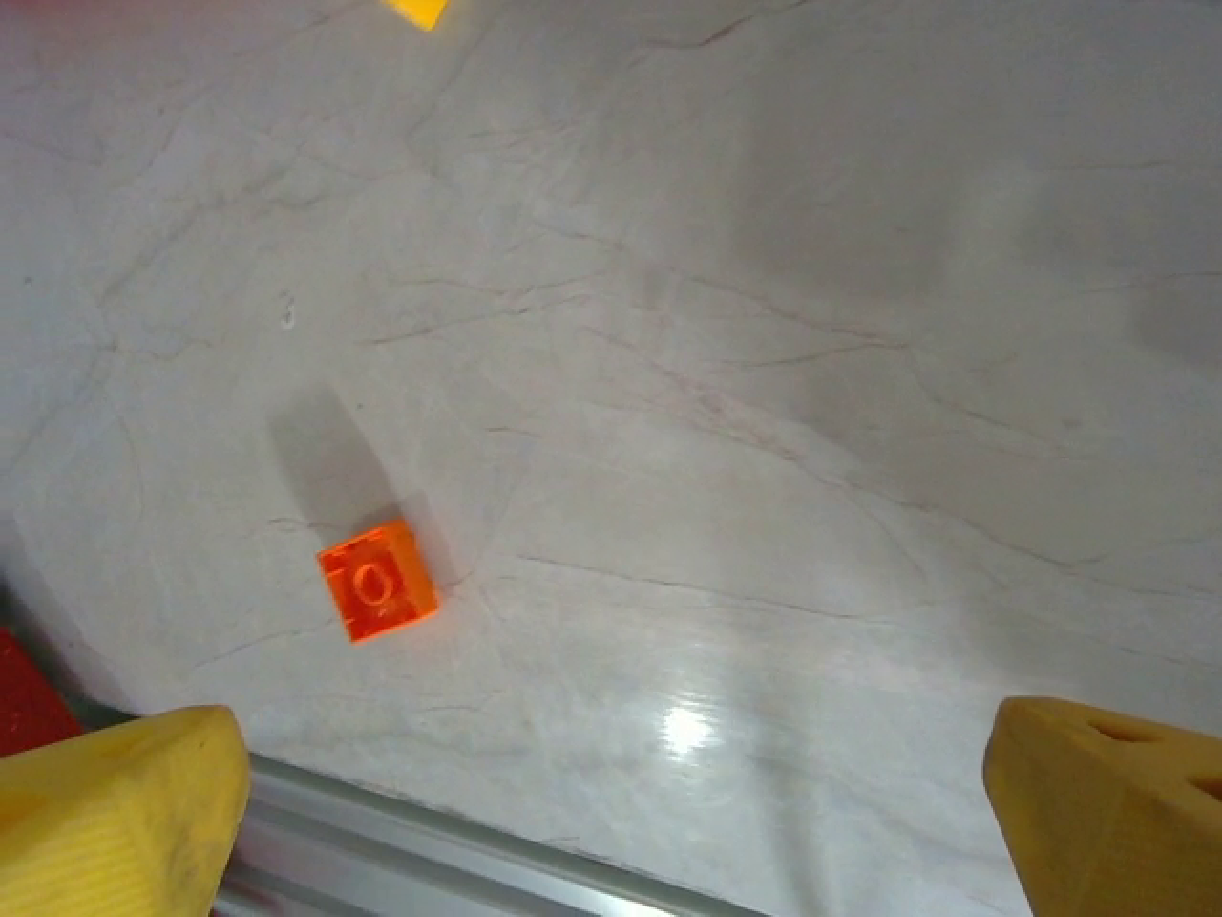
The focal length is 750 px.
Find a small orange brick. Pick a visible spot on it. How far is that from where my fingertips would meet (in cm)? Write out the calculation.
Where the fingertips would meet: at (614, 744), depth ≈ 9.3 cm
Small orange brick: at (377, 581), depth ≈ 23.6 cm
Forward = object depth - fingertip depth = 23.6 - 9.3 = 14.3 cm
Right of the fingertips ≈ -7.3 cm
Down from the fingertips ≈ 0.3 cm
Straight-line distance = √(forward² + right² + down²) = √(14.3² + (-7.3)² + 0.3²) = 16.1 cm
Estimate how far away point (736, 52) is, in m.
0.184
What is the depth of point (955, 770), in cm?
18.7
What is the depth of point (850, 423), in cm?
18.5
